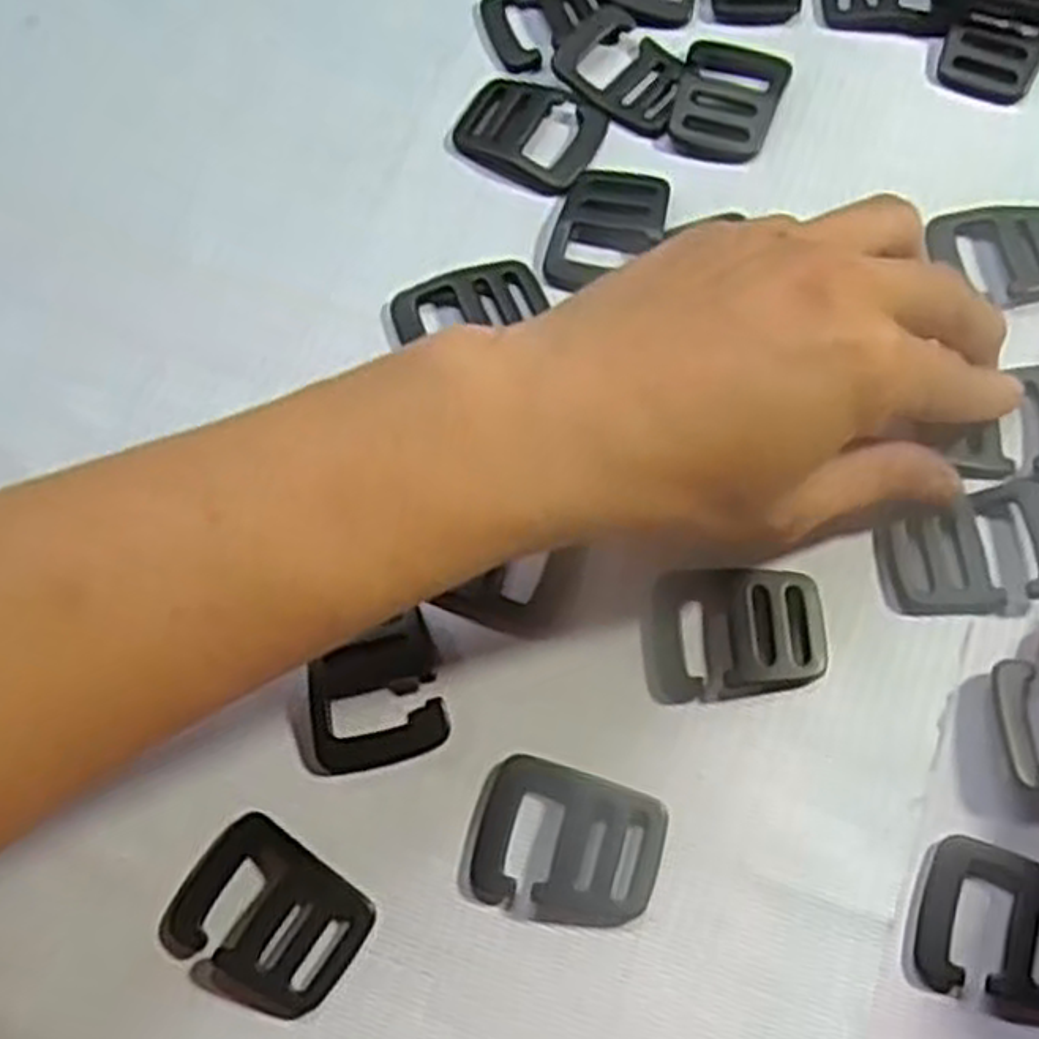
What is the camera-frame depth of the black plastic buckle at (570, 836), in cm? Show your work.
Edges: (471, 819), (656, 882)
Physical size parallel to the image plane ~ 4.6 cm
Size in the image = sqrt((656 - 471)**2 + (882 - 819)**2) = 195 px
Focal length ~ 1100 px
Distance = focal length * physical size / size in the image = 1100 * 4.6 / 195 = 25.9 cm
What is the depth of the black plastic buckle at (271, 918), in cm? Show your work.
Edges: (193, 867), (337, 984)
Physical size parallel to the image plane ~ 4.3 cm
Size in the image = sqrt((337 - 193)**2 + (984 - 867)**2) = 186 px
Distance = focal length * physical size / size in the image = 1100 * 4.3 / 186 = 25.4 cm
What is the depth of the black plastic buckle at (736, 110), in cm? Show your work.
Edges: (744, 47), (709, 162)
Physical size parallel to the image plane ~ 3.7 cm
Size in the image = sqrt((744 - 709)**2 + (162 - 47)**2) = 120 px
Distance = focal length * physical size / size in the image = 1100 * 3.7 / 120 = 33.9 cm
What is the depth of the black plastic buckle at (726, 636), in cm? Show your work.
Edges: (644, 638), (828, 638)
Physical size parallel to the image plane ~ 4.6 cm
Size in the image = 828 - 644 = 184 px
Distance = focal length * physical size / size in the image = 1100 * 4.6 / 184 = 27.5 cm
